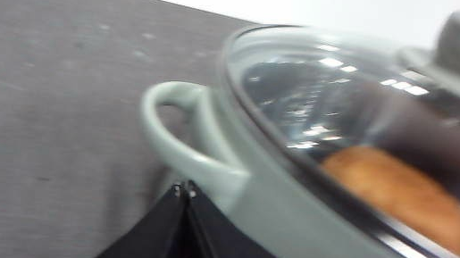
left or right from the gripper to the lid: Right
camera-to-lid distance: 305 mm
